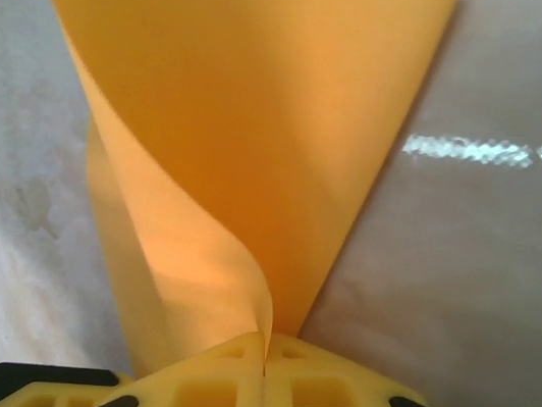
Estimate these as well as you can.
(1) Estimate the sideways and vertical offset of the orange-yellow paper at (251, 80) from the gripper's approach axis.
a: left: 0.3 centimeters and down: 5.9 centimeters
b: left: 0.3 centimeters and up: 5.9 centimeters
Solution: b
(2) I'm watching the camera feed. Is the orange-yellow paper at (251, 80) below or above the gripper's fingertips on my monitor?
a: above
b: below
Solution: a
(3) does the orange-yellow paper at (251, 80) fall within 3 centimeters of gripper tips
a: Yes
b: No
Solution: b
